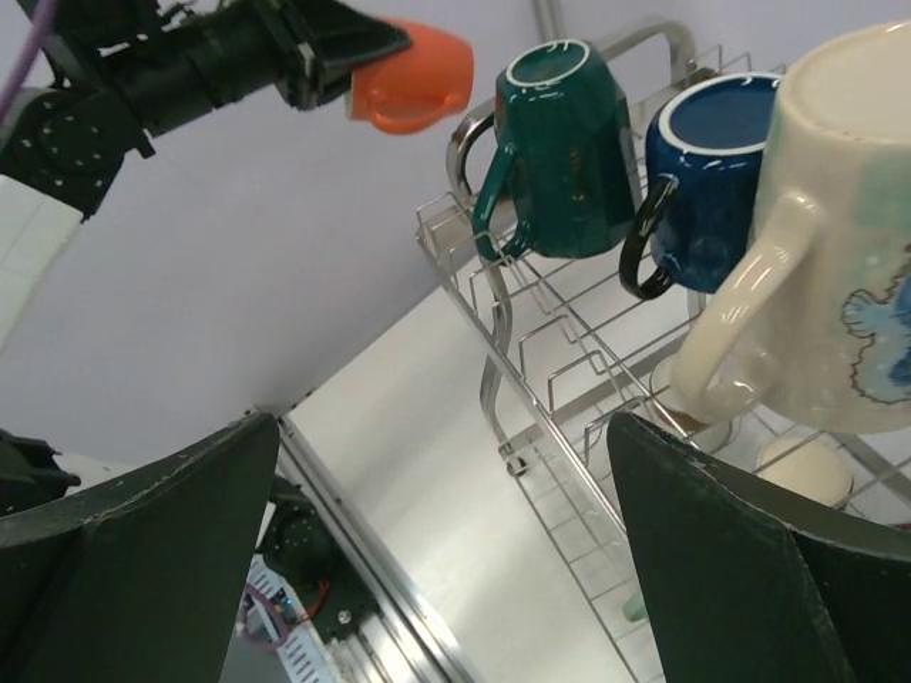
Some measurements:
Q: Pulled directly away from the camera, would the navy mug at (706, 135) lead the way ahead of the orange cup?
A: No.
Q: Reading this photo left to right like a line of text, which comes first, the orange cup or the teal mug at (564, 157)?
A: The orange cup.
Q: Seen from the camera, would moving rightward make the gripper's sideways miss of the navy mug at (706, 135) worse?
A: No.
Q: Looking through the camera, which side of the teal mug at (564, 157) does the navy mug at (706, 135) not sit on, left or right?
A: Left.
